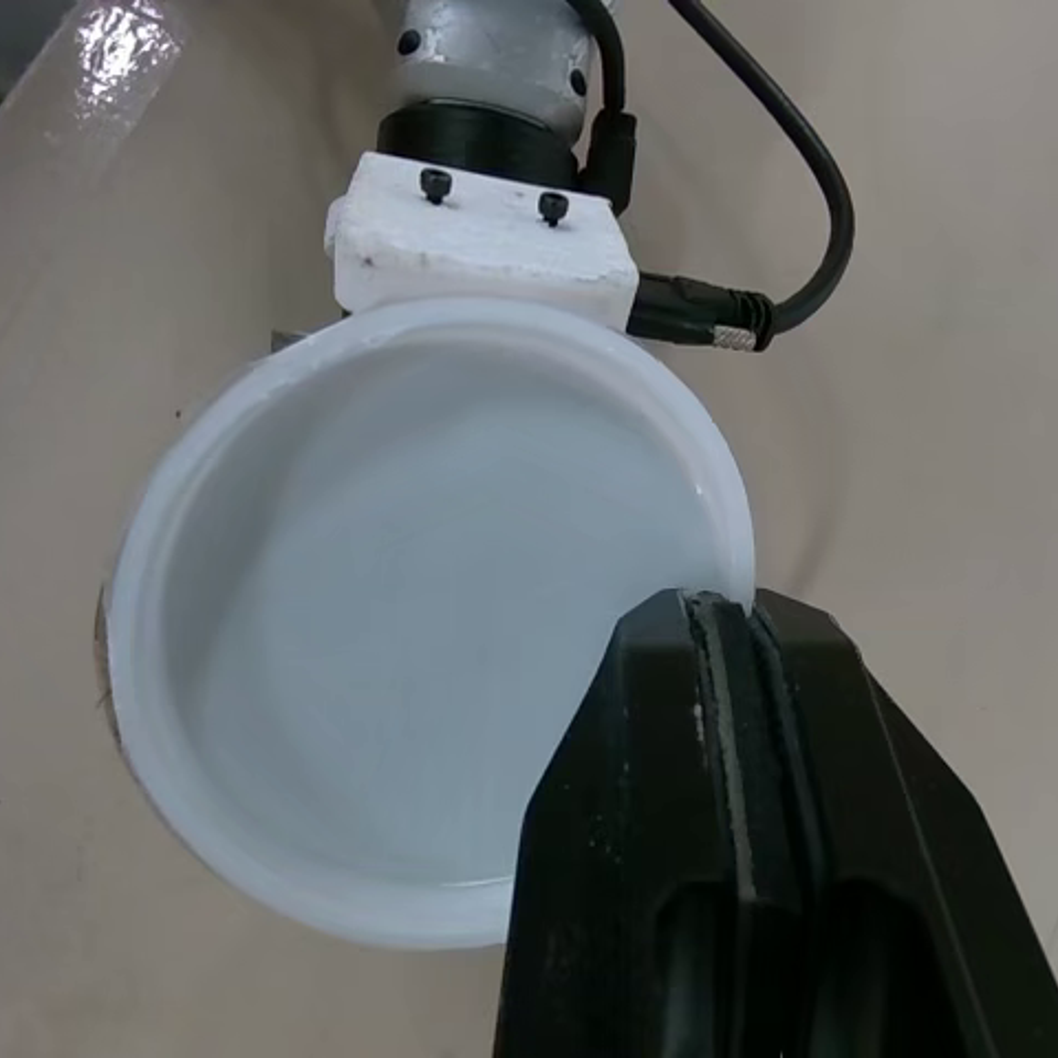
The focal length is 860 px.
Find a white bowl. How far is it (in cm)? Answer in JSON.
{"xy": [384, 560], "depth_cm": 10.1}
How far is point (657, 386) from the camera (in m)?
0.10
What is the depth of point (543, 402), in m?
0.10
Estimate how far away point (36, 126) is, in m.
0.22
